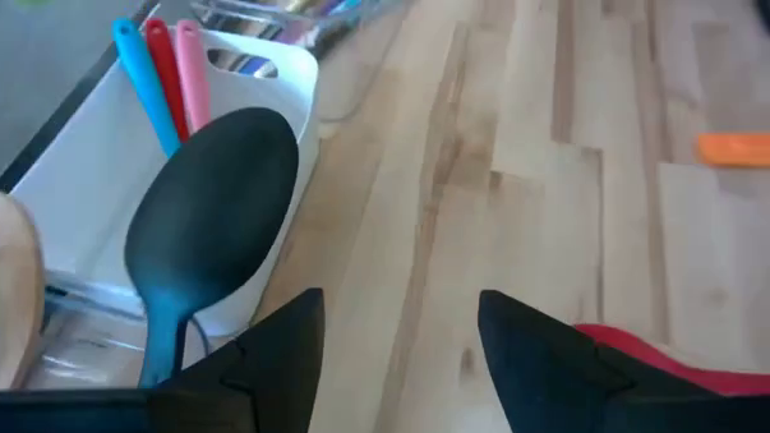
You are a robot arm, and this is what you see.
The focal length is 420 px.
> Work out how far left or right the dark grey ladle bowl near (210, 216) is from the claw. Measure in cm.
Left: 7.4 cm
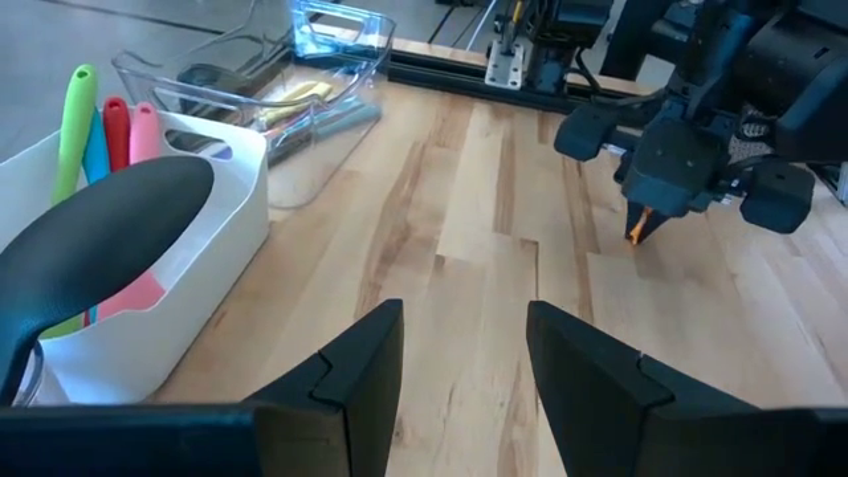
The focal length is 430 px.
> Work out how far left or right the white tray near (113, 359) is from the claw. Measure in cm.
Left: 16.7 cm
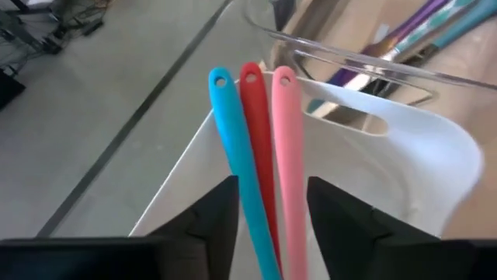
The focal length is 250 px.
> Work out how far left or right the teal handle near (464, 23) is from the claw. Measure in cm.
Right: 18.9 cm
